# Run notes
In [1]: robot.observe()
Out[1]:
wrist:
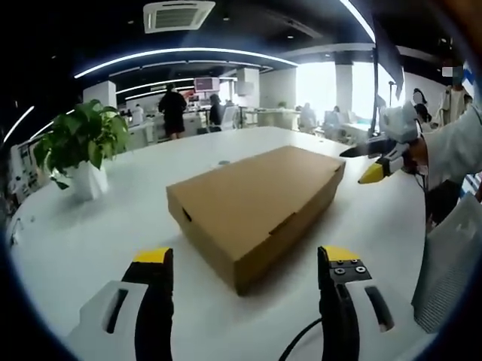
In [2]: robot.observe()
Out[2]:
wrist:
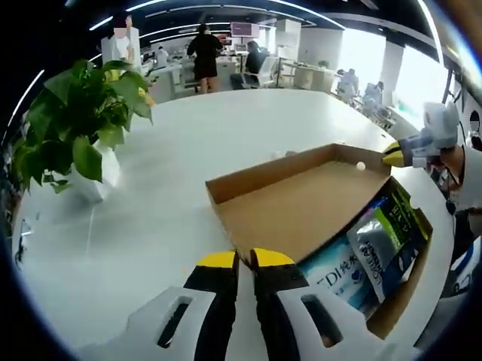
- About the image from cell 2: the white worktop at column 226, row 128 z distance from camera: 0.44 metres
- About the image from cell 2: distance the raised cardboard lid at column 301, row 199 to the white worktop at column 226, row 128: 0.32 metres
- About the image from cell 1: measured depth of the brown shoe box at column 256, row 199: 0.18 metres
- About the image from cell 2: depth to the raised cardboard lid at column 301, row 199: 0.22 metres
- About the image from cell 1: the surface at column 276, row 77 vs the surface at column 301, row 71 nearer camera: The surface at column 301, row 71
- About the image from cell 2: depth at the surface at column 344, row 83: 2.73 metres
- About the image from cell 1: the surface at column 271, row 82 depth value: 5.42 metres
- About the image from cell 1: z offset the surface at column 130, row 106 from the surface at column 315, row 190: 4.11 metres
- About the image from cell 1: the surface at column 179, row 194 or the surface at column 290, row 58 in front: The surface at column 179, row 194
